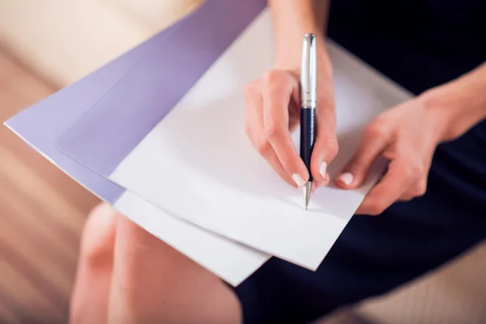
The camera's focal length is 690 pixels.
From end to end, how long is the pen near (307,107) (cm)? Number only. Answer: 13.4
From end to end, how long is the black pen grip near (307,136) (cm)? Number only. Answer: 5.5
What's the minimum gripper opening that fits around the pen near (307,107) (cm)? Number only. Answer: 1.1
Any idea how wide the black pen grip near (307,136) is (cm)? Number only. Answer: 1.1
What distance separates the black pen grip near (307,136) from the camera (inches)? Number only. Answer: 20.9
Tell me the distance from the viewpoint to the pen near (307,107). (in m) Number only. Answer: 0.530
